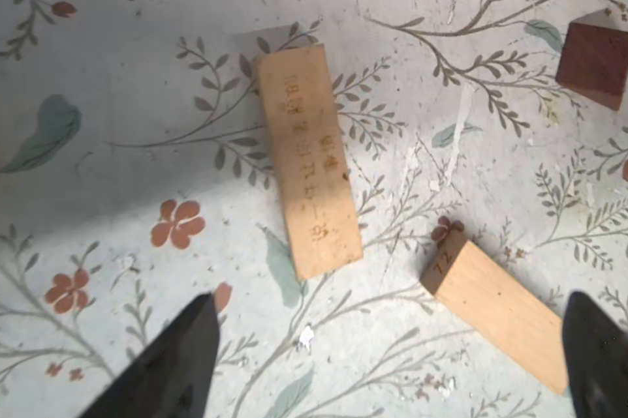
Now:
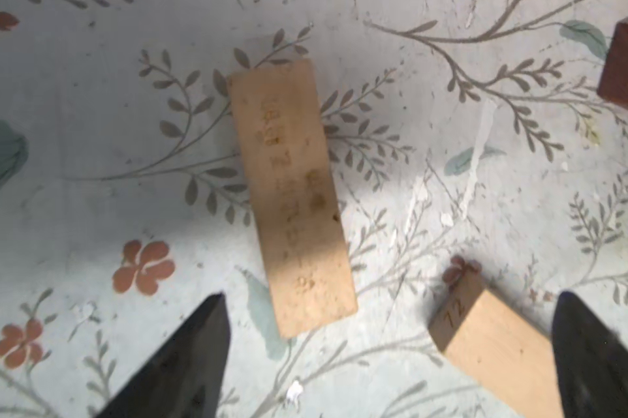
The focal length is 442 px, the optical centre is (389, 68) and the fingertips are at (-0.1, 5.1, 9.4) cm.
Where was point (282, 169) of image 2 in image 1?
[301, 134]
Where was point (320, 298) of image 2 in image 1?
[332, 245]
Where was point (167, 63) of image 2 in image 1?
[201, 48]
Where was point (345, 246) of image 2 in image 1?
[352, 203]
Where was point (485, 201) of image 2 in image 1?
[466, 170]
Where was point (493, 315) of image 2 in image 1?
[475, 262]
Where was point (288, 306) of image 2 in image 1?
[306, 252]
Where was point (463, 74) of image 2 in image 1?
[446, 62]
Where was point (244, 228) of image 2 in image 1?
[264, 190]
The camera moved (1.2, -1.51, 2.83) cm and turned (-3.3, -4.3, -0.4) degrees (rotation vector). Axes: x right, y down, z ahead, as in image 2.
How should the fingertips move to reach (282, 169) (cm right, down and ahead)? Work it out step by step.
In image 1: (301, 134)
Lens distortion: small
Corrected for the turn = (301, 134) rotated by (3.3, 4.3, 0.4) degrees = (335, 107)
Parallax in y = 107 - 169 = -62 px
Pixels from centre = 107 - 68 = 39 px
Depth = (focal length × move down - pixels from centre × move ahead) / parallax = (442 × (-1.51) - 39 × 2.83) / (-62) = (-667.42 - 110.37) / (-62) = -777.79 / (-62) = 12.5 cm
Right of the camera ≈ -3.0 cm
Down from the camera ≈ 2.7 cm
From the fingertips = (right, down, depth) - fingertips = (-3.0, 2.7, 12.5) - (-0.1, 5.1, 9.4) = (-2.9, -2.4, 3.1) cm
Between the fingers? no
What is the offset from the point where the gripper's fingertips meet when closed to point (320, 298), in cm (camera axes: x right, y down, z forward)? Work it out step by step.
In image 1: (332, 245)
Lens distortion: small
Corrected for the turn = (332, 245) rotated by (3.3, 4.3, 0.4) degrees = (365, 215)
Parallax in y = 215 - 298 = -83 px
Pixels from centre = 215 - 68 = 147 px
Depth = (focal length × move down - pixels from centre × move ahead) / parallax = (442 × (-1.51) - 147 × 2.83) / (-83) = (-667.42 - 416.01) / (-83) = -1083.43 / (-83) = 13.1 cm
Right of the camera ≈ -2.1 cm
Down from the camera ≈ 6.3 cm
From the fingertips = (right, down, depth) - fingertips = (-2.1, 6.3, 13.1) - (-0.1, 5.1, 9.4) = (-2.0, 1.2, 3.7) cm
Between the fingers? no
